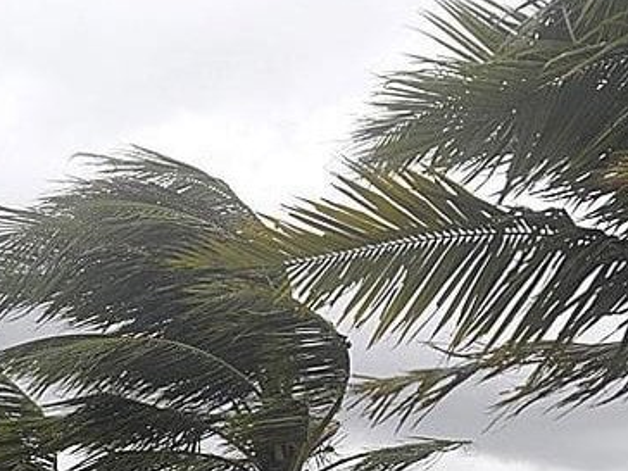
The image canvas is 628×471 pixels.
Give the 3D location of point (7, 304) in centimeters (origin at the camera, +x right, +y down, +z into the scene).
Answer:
(-343, 78, 1844)

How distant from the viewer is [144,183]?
685 inches

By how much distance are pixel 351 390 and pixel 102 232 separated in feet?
29.4

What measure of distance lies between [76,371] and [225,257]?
8784 millimetres

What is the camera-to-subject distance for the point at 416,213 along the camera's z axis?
733 centimetres

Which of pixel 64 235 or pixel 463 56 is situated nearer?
pixel 463 56

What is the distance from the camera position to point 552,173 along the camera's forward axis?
8383 mm

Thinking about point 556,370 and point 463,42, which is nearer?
point 556,370

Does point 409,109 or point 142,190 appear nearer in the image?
point 409,109

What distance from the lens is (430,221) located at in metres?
7.38

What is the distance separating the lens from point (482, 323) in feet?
25.1

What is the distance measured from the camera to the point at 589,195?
798 cm

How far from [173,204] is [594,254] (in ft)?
32.3

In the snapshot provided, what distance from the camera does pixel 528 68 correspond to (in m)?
8.00

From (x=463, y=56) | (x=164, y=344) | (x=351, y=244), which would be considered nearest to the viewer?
(x=351, y=244)

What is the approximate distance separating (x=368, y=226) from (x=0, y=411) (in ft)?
56.2

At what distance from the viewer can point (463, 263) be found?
759 cm

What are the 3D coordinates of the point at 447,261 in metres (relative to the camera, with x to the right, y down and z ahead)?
(0.61, 0.12, 7.56)

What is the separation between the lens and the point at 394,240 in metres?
7.40

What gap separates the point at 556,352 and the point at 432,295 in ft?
2.05

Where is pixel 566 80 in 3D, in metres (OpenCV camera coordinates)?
(1.23, -0.75, 8.03)

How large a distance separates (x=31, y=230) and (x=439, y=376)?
10558mm

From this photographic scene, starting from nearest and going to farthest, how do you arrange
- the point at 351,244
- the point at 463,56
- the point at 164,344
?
the point at 351,244
the point at 463,56
the point at 164,344
